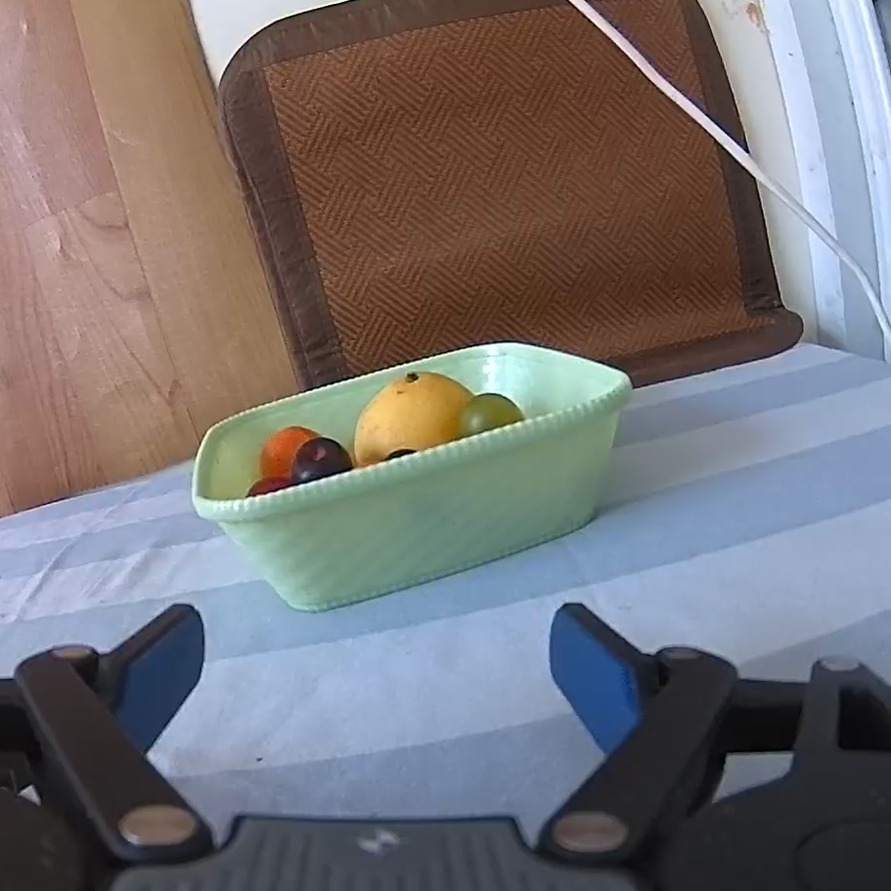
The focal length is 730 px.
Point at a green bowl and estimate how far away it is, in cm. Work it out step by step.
Location: (419, 521)
Edge pixels: (221, 530), (622, 412)
Size in the image = sqrt((622 - 221)^2 + (530 - 412)^2) = 418 px
Actual size ≈ 14.9 cm
Distance = focal length * actual size / size in the image = 730 * 14.9 / 418 = 26.0 cm
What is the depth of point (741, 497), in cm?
26.2
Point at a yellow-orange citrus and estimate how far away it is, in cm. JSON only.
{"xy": [412, 415], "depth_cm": 31.0}
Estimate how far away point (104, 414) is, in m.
0.56
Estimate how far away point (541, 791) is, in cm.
15.6
